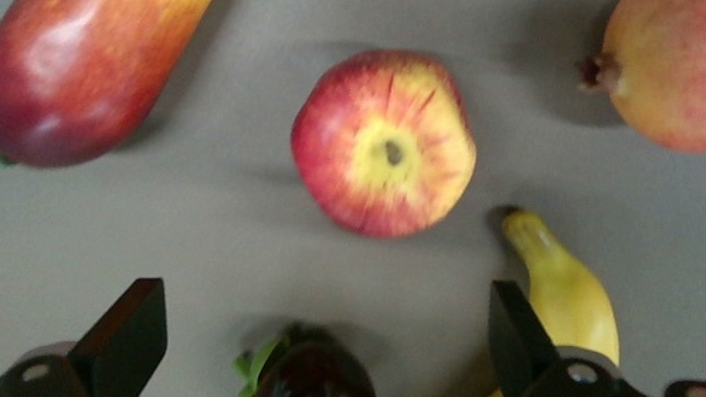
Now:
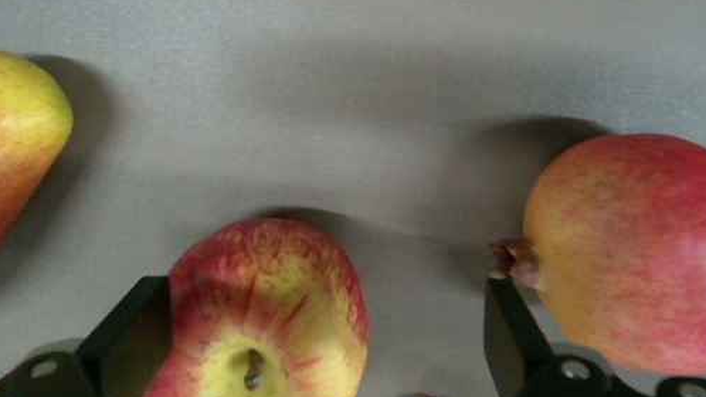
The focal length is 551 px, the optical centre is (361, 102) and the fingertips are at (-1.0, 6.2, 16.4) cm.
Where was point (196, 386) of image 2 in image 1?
[350, 164]
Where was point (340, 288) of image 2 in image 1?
[453, 98]
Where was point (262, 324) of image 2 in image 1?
[401, 111]
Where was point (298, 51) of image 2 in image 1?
out of view
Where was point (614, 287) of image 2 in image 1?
[689, 72]
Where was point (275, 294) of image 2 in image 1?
[410, 88]
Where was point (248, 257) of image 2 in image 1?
[384, 64]
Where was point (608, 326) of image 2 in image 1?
[683, 107]
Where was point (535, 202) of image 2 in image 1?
[616, 20]
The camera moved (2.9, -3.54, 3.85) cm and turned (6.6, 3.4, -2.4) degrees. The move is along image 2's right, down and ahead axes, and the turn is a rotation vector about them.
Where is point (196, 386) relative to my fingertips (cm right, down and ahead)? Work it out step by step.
In image 1: (350, 164)
Lens distortion: small
With the camera's turn undone = (350, 164) rotated by (-6.6, -3.4, 2.4) degrees = (313, 228)
Parallax in y = 228 − 386 = -158 px
Pixels from centre = 228 − 102 = 126 px
Depth = (focal length × move down − pixels from centre × move ahead) / parallax = (551 × (-3.54) − 126 × 3.85) / (-158) = (-1950.54 − 485.1) / (-158) = -2435.64 / (-158) = 15.4 cm
Right of the camera = (x − centre x) × depth / focal length = (196 − 361) × 15.4 / 551 = -4.6 cm
Down from the camera = (y − centre y) × depth / focal length = (386 − 102) × 15.4 / 551 = 7.9 cm
From the fingertips = (right, down, depth) − fingertips = (-4.6, 7.9, 15.4) − (-1.0, 6.2, 16.4) = (-3.6, 1.7, -1.0) cm
Between the fingers? maybe
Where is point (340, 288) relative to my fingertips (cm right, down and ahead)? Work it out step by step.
In image 1: (453, 98)
Lens distortion: small
With the camera's turn undone = (453, 98) rotated by (-6.6, -3.4, 2.4) degrees = (419, 165)
Parallax in y = 165 − 288 = -123 px
Pixels from centre = 165 − 102 = 63 px
Depth = (focal length × move down − pixels from centre × move ahead) / parallax = (551 × (-3.54) − 63 × 3.85) / (-123) = (-1950.54 − 242.55) / (-123) = -2193.09 / (-123) = 17.8 cm
Right of the camera = (x − centre x) × depth / focal length = (340 − 361) × 17.8 / 551 = -0.7 cm
Down from the camera = (y − centre y) × depth / focal length = (288 − 102) × 17.8 / 551 = 6.0 cm
From the fingertips = (right, down, depth) − fingertips = (-0.7, 6.0, 17.8) − (-1.0, 6.2, 16.4) = (0.3, -0.2, 1.4) cm
Between the fingers? maybe
